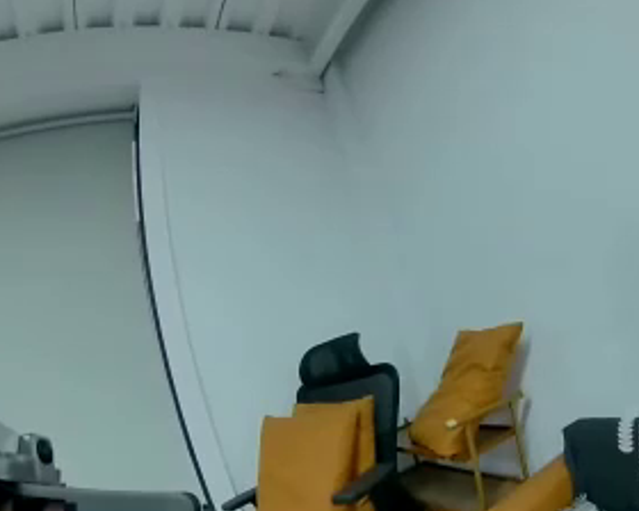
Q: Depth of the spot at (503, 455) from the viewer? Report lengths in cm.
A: 103.1 cm
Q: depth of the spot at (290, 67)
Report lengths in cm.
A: 201.6 cm
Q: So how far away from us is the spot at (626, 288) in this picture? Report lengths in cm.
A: 69.7 cm
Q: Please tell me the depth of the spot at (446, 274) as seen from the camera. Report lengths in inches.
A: 53.2 in
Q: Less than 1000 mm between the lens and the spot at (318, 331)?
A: no
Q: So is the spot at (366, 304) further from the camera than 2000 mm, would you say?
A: no
